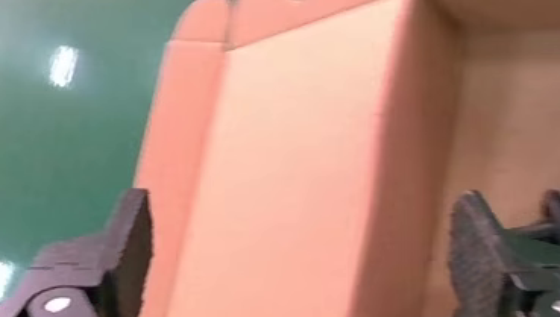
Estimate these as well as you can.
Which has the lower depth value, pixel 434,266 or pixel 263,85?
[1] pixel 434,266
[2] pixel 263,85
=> 1
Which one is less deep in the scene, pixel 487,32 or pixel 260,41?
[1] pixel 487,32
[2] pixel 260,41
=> 1
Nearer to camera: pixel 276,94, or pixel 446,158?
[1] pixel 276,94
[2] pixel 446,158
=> 2
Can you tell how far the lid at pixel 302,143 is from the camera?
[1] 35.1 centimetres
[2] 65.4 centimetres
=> 1
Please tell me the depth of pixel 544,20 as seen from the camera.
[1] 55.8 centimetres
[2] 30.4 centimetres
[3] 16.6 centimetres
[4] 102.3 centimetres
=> 2
